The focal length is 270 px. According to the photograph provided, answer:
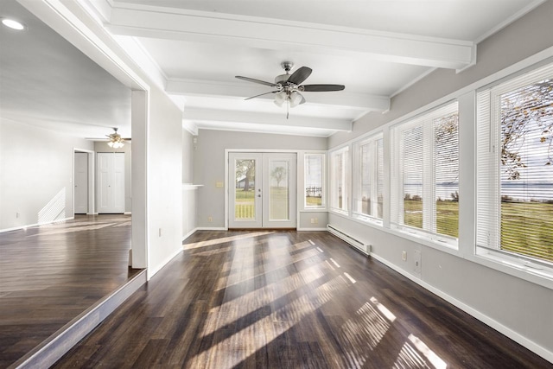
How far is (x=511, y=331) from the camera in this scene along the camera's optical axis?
82.5 inches

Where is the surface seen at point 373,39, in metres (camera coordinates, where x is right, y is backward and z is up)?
(0.88, -2.43, 1.32)

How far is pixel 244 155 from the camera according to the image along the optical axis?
274 inches

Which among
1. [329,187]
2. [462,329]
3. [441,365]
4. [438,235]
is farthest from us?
[329,187]

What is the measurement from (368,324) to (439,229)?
1.51 metres

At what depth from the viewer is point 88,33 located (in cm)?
206

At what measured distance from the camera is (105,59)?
2.41 metres

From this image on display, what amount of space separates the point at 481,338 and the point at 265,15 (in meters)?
3.12

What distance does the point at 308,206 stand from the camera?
23.1 ft

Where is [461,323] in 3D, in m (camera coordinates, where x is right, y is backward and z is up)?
(1.61, -2.32, -1.21)

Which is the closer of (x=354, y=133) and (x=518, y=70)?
(x=518, y=70)

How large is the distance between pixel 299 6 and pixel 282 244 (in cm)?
412

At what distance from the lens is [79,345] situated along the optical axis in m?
1.99

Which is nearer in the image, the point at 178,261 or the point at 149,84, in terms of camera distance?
the point at 149,84

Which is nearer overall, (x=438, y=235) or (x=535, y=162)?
(x=535, y=162)

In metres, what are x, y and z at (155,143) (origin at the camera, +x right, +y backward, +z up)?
(-1.60, -3.53, 0.54)

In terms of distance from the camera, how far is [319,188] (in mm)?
7109

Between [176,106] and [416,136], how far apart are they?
368 centimetres

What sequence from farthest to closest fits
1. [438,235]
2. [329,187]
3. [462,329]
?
[329,187] → [438,235] → [462,329]

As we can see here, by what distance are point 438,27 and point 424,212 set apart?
79.9 inches

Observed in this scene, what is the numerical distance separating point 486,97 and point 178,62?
126 inches

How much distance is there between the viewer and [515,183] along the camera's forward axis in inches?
86.0

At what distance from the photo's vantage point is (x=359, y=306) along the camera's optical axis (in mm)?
2646
